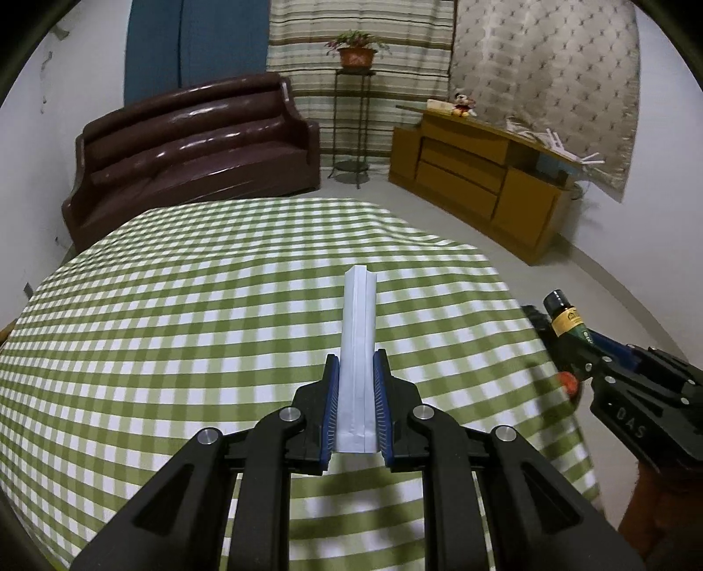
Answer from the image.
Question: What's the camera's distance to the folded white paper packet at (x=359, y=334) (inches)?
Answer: 4.8 in

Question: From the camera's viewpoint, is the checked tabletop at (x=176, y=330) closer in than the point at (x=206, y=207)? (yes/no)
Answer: Yes

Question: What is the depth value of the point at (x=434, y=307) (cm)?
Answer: 23.7 cm

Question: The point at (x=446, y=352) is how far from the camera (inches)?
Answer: 8.0 in

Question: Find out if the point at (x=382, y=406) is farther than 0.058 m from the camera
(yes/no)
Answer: Yes

